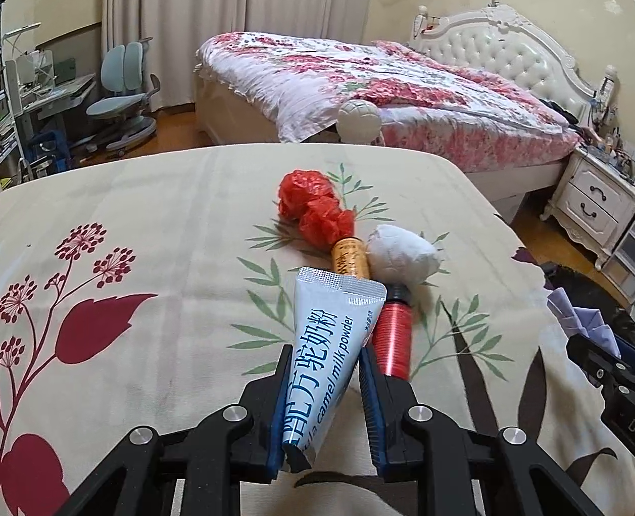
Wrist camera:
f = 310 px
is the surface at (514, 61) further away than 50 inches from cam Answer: yes
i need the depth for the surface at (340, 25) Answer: 254.2 centimetres
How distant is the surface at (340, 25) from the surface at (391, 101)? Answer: 274.5 centimetres
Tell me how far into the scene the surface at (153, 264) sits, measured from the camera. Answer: 21.7 centimetres
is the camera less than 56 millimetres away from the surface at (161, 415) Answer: no
